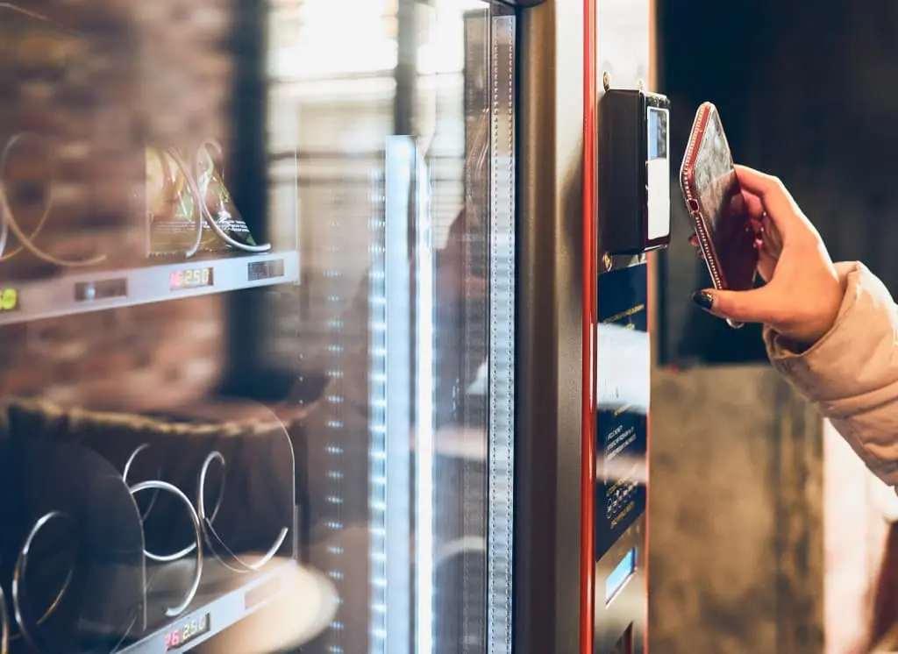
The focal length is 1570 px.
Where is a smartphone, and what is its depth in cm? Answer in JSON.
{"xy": [717, 206], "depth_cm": 101.4}
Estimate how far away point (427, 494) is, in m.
0.93
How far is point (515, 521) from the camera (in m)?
0.93
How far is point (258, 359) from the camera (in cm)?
85.0
